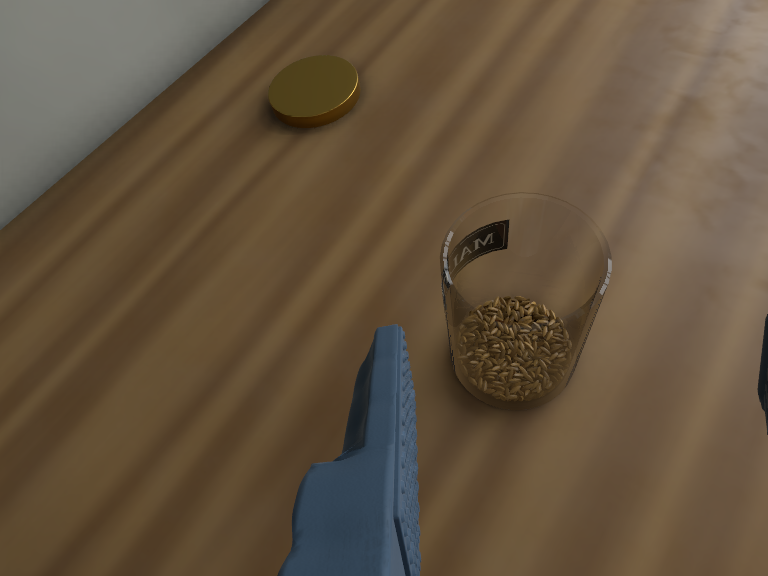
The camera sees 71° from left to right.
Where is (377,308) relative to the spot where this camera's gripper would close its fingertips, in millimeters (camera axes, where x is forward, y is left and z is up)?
(137, 14, 16)

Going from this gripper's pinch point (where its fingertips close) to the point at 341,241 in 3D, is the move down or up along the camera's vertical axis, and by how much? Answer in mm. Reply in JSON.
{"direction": "up", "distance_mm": 61}

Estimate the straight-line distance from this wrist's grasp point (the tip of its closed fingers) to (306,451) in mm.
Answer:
127

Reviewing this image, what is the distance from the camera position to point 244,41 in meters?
0.513

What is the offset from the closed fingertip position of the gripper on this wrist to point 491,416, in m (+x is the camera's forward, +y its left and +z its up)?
(0.091, -0.049, -0.041)

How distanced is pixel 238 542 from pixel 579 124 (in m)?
0.353

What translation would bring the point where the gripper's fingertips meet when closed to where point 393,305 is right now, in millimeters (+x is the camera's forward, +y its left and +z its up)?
(137, 4, 18)

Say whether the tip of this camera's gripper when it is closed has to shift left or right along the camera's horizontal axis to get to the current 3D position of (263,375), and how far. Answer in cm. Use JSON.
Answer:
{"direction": "left", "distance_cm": 8.3}

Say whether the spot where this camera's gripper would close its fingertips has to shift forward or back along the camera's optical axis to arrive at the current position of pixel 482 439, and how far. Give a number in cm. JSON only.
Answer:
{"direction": "forward", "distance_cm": 8.6}

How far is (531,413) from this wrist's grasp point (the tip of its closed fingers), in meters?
0.120

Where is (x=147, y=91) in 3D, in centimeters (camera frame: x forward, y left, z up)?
(48.0, 21.2, 17.6)

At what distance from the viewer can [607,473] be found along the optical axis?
10.60 inches

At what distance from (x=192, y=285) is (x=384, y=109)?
0.672ft

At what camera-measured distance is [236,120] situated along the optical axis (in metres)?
0.454

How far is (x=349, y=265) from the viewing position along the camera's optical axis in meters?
0.359

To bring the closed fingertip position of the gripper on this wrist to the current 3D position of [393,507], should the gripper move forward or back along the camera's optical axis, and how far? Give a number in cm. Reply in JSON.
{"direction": "back", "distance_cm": 8.6}

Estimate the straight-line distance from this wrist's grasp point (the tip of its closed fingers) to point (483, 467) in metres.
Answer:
0.110

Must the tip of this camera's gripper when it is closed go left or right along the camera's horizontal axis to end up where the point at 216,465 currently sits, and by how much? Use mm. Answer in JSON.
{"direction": "left", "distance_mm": 104}

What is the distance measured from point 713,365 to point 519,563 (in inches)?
5.83

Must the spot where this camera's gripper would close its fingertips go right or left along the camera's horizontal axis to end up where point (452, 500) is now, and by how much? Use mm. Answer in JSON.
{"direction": "right", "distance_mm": 25}
